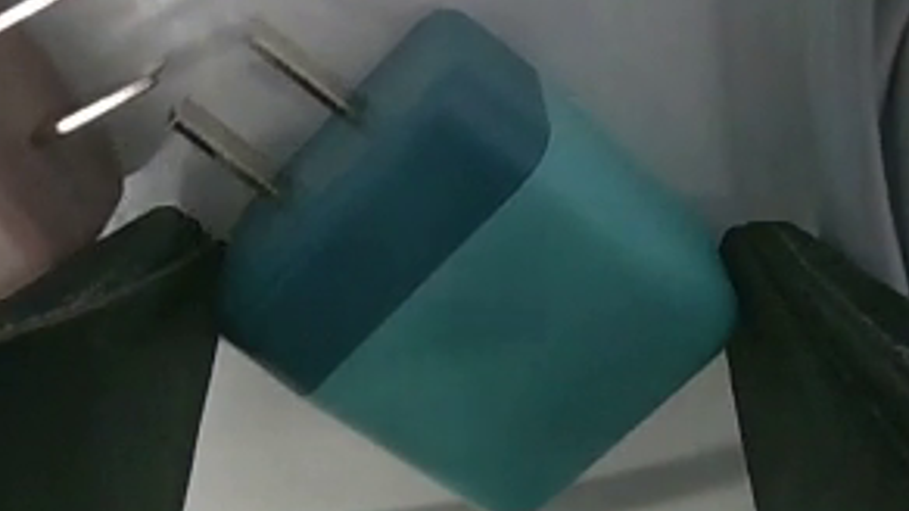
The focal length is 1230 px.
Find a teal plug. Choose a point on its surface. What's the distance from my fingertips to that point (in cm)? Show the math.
Where the fingertips would meet: at (469, 240), depth ~ 14.9 cm
Teal plug: at (468, 275), depth ~ 12.8 cm
Forward = object depth - fingertip depth = 12.8 - 14.9 = -2.1 cm
Right of the fingertips ~ 0.0 cm
Down from the fingertips ~ 0.1 cm
Distance = sqrt(forward**2 + right**2 + down**2) = sqrt((-2.1)**2 + 0.0**2 + 0.1**2) = 2.1 cm
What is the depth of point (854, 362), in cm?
9.8
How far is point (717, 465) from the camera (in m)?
0.170
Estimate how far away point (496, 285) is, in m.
0.129
